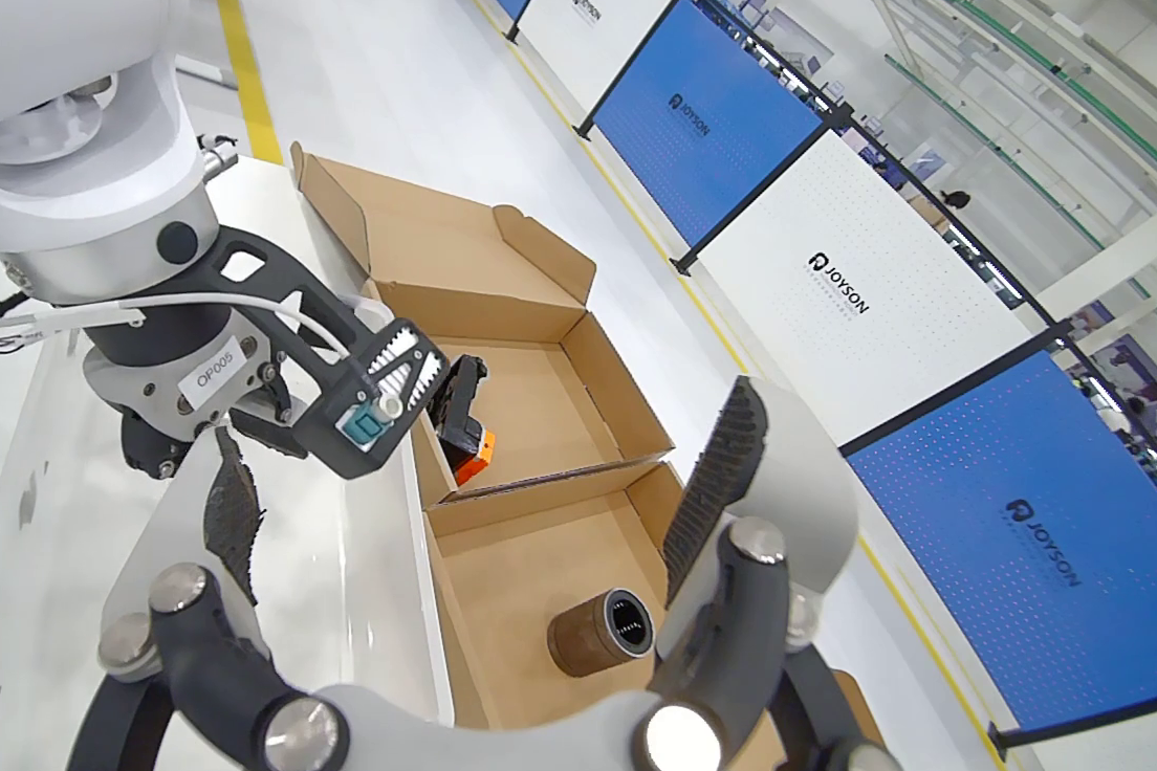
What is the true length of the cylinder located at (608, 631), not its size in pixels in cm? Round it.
Estimated 8 cm.
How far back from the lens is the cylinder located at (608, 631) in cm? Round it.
Around 36 cm.
